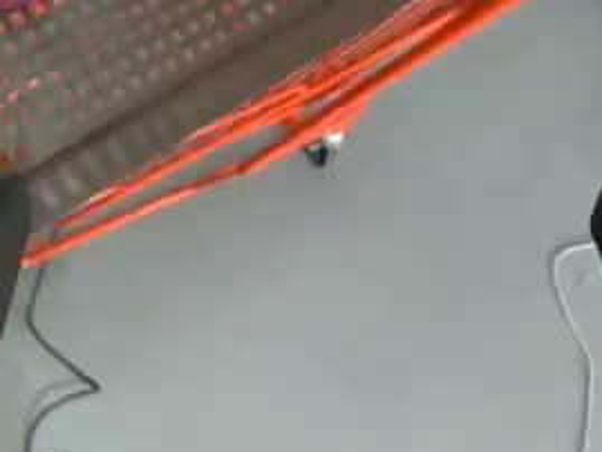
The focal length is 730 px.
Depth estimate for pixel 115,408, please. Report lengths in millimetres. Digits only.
1066
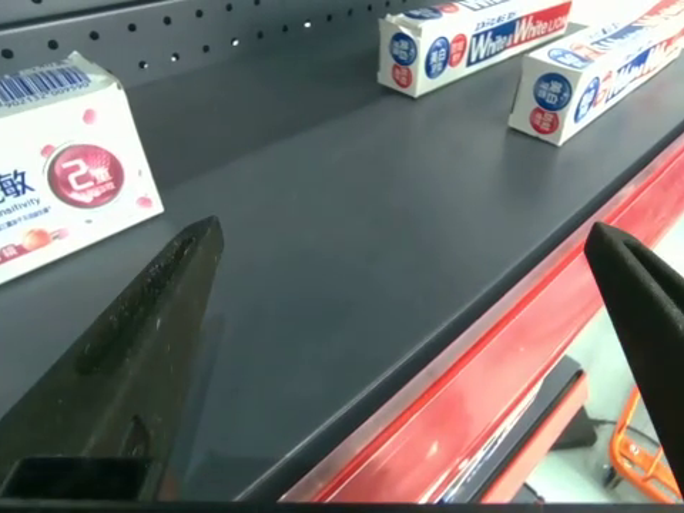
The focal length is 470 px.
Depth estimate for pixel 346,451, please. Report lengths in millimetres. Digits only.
150
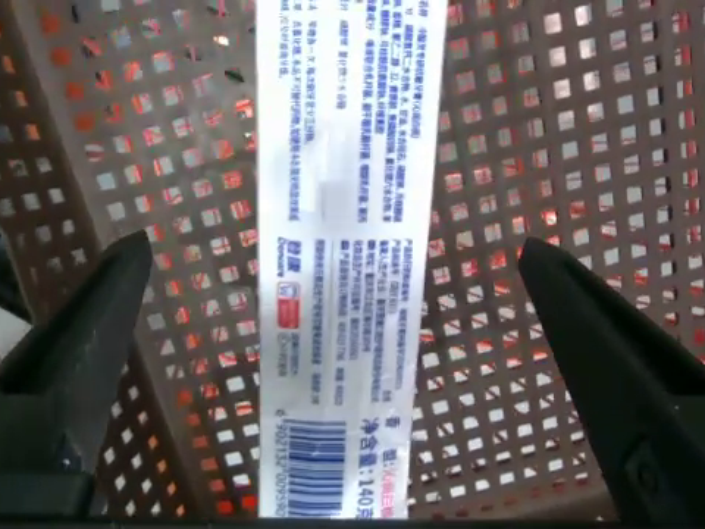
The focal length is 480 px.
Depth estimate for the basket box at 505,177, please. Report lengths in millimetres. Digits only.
182
